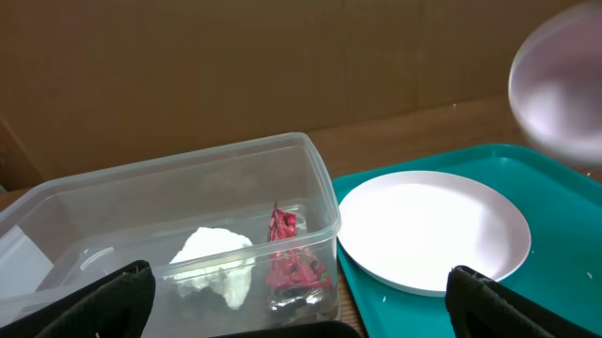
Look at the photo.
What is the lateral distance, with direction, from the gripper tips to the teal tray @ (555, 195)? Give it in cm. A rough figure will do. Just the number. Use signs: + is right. +29
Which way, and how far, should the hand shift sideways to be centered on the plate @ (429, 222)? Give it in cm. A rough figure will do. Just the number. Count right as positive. +14
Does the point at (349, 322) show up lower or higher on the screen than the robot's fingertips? lower
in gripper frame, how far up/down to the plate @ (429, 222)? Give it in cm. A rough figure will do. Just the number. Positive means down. +13
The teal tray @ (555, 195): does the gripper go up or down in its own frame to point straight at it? down
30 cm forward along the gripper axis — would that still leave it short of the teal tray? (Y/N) N
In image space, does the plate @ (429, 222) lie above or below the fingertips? above
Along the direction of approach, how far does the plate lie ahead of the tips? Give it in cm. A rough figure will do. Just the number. 21
